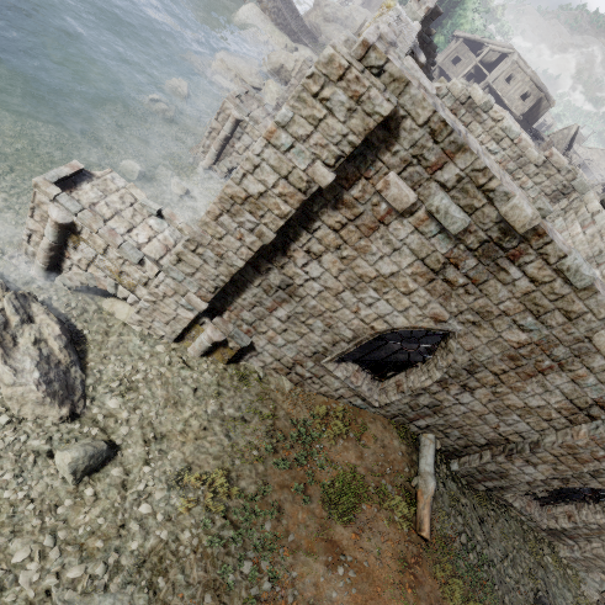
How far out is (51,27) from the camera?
19403 mm

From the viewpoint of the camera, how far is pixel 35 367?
8681mm

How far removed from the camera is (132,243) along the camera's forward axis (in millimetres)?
10119

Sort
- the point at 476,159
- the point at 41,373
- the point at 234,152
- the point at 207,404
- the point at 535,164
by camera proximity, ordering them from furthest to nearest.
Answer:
the point at 234,152 > the point at 535,164 > the point at 207,404 > the point at 41,373 > the point at 476,159

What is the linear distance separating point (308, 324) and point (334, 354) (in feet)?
3.46

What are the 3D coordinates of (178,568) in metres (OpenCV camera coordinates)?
(-2.31, 5.00, 7.68)

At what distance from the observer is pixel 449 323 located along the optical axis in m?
8.27

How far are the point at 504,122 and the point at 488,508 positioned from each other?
1305 cm

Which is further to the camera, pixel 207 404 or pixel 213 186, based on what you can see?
pixel 213 186

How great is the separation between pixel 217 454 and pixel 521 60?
45.4 meters

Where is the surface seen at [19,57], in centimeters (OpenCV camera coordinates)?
(-1181, -1029, 1704)

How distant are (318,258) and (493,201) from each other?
349 cm

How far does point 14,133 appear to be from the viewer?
14.4 metres

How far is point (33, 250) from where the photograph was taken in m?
10.8

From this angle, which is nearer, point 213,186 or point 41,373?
point 41,373

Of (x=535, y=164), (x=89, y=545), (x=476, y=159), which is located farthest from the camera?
(x=535, y=164)

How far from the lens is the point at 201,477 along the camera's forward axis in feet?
29.2

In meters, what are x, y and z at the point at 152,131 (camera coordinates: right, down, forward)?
(-6.88, -7.92, 18.47)

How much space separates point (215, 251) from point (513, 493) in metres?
11.3

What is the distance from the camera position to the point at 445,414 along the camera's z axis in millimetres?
10223

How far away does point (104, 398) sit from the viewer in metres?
9.52

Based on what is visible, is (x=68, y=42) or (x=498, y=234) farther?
(x=68, y=42)

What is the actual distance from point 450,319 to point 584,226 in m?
9.33
